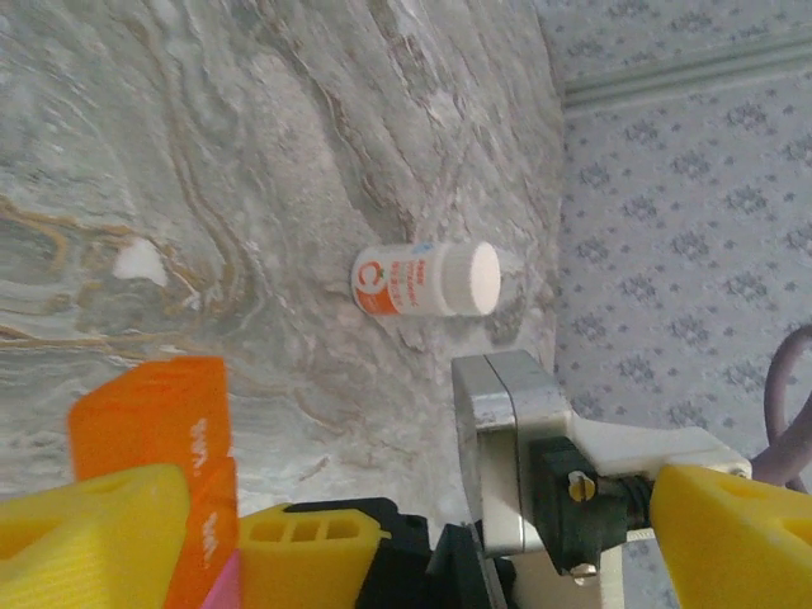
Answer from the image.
Query: Along the gripper's axis, how far is the small white bottle ahead of the jaws? Report lengths in inches.
Result: 7.4 in.
